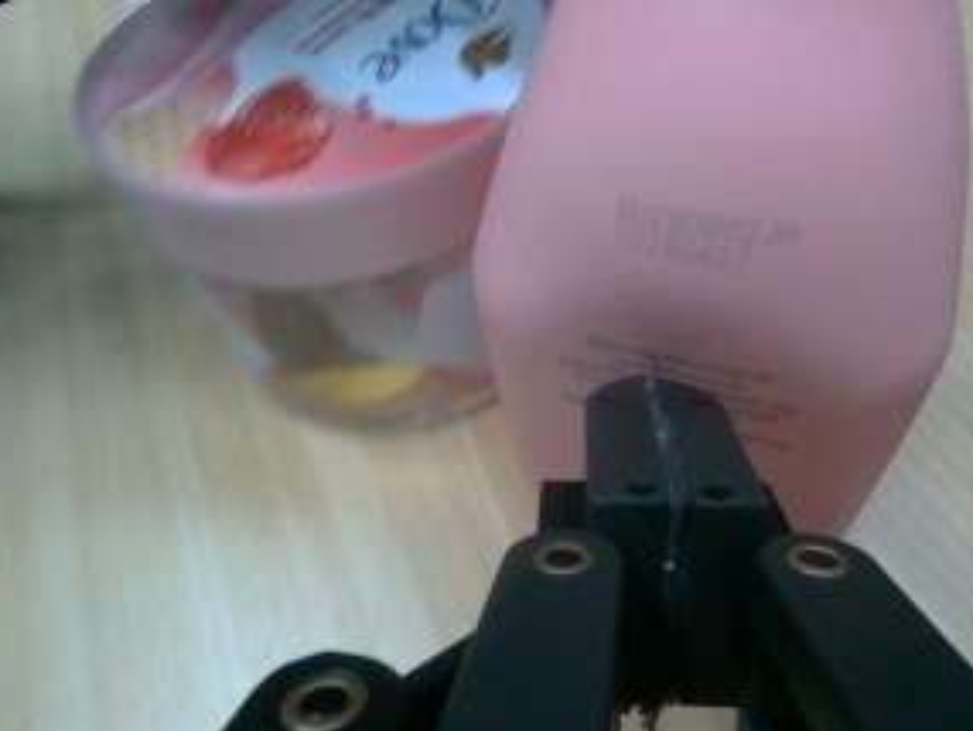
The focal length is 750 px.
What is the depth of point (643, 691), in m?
0.080
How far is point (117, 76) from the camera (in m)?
0.146
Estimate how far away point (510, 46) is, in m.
0.143
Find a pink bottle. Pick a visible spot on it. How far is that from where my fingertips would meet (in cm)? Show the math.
Where the fingertips would meet: at (631, 452), depth ≈ 11.2 cm
Pink bottle: at (722, 230), depth ≈ 10.3 cm
Ahead = object depth − fingertip depth = 10.3 − 11.2 = -0.9 cm
Right of the fingertips ≈ 1.2 cm
Down from the fingertips ≈ -3.1 cm
Distance = √(ahead² + right² + down²) = √((-0.9)² + 1.2² + (-3.1)²) = 3.4 cm
